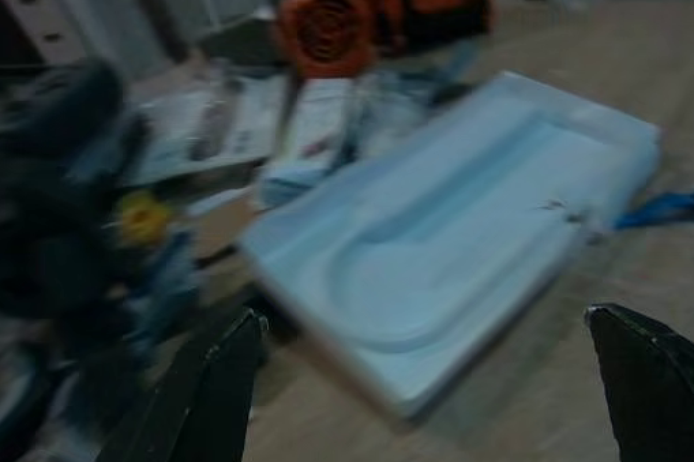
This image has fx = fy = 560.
- the tray width (real): 4.0 inches
